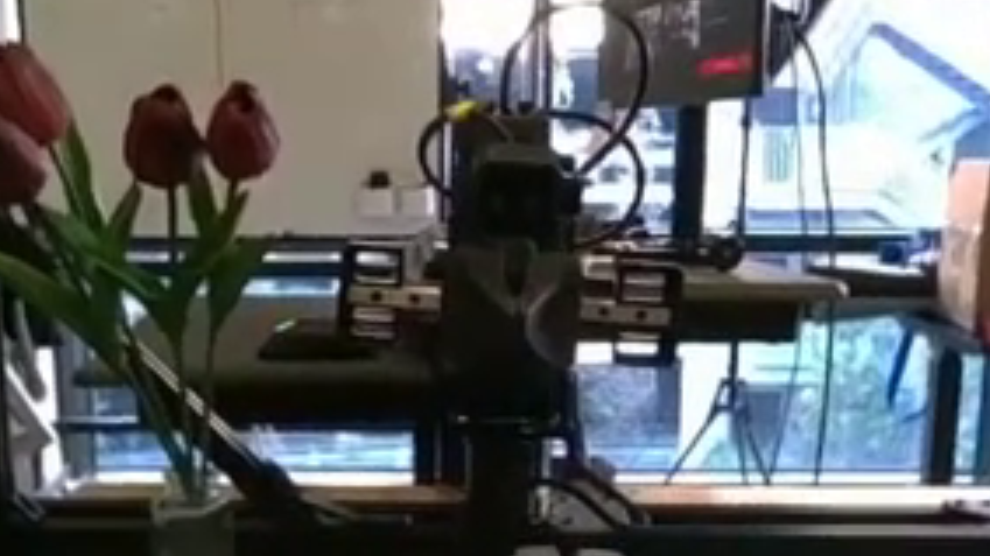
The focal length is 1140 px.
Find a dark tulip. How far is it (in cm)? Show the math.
Position in the image: (243, 134)
Endpoints: (243, 82), (243, 180)
Apparent span = 180 - 82 = 98 px
True span: about 4.2 cm
Depth = focal length * true span / apparent span = 1140 * 4.2 / 98 = 48.9 cm
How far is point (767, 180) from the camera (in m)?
3.728
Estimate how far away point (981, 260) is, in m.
2.393
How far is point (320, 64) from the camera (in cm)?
333.3
